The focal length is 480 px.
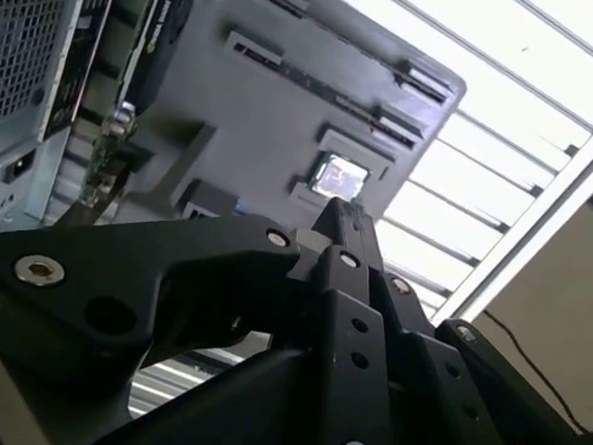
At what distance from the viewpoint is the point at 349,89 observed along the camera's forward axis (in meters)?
0.336

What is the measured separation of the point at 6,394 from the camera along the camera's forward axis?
0.068 m

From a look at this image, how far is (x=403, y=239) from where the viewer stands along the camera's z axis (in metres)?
0.403

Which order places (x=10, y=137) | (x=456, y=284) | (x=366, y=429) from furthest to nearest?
(x=456, y=284)
(x=10, y=137)
(x=366, y=429)

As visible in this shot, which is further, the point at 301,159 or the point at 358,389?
the point at 301,159

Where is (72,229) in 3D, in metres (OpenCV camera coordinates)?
(-0.038, 0.001, 0.084)

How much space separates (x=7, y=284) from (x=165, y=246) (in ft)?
0.092

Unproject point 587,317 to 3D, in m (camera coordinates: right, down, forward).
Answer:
(0.887, 0.289, 1.396)

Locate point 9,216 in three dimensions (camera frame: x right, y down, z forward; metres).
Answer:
(-0.215, -0.004, 0.375)

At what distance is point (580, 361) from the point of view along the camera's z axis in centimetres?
149.0

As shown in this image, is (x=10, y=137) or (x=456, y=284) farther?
(x=456, y=284)

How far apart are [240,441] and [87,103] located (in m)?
0.353

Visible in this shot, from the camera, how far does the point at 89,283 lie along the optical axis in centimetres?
7.4

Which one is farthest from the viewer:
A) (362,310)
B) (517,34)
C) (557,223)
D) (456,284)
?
(456,284)

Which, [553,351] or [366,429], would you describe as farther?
[553,351]

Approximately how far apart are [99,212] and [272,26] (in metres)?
0.163

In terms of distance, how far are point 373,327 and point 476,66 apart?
0.293 metres

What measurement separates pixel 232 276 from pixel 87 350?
0.038 meters

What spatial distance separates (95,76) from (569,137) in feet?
1.146

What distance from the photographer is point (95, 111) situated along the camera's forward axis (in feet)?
1.207

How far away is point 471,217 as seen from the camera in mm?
389

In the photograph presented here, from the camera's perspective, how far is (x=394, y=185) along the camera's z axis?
0.370m

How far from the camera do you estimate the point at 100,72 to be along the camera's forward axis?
353 millimetres
